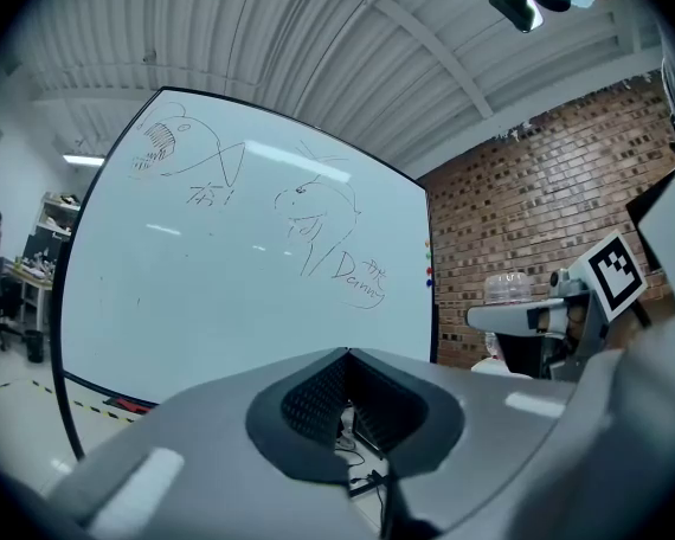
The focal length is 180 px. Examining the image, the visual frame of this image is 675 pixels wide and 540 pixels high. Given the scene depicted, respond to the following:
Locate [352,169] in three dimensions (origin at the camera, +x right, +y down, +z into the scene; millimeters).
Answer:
(52, -358, 584)

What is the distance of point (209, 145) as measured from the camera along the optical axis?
0.370 m

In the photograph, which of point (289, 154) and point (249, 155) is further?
point (289, 154)

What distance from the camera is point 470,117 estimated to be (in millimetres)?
1131

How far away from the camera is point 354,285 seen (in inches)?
20.59

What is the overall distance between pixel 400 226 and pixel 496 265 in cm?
88.9

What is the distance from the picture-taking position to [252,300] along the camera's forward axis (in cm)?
39.1

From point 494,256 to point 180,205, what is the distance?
1.580 m

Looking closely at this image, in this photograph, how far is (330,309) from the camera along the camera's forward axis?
0.478 m

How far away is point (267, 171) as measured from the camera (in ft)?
1.452

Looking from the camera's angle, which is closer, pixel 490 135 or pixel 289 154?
pixel 289 154

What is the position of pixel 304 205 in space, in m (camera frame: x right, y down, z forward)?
(-0.093, -0.182, 0.484)

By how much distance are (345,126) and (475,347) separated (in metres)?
2.307

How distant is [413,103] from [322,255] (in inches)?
71.07

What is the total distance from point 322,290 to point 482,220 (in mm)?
1318

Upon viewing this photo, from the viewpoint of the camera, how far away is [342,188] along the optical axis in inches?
21.72

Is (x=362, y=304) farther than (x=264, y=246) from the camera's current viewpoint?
Yes

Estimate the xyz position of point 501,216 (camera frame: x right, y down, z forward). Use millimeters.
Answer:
(1136, -364, 941)

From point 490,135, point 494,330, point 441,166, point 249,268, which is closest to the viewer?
point 494,330

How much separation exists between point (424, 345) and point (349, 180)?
2.234ft

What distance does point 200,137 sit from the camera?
358 millimetres

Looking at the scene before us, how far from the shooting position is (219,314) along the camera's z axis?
35.3 cm

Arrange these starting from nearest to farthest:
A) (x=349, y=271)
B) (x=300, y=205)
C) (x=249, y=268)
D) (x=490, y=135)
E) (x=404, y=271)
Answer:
(x=249, y=268)
(x=300, y=205)
(x=349, y=271)
(x=404, y=271)
(x=490, y=135)
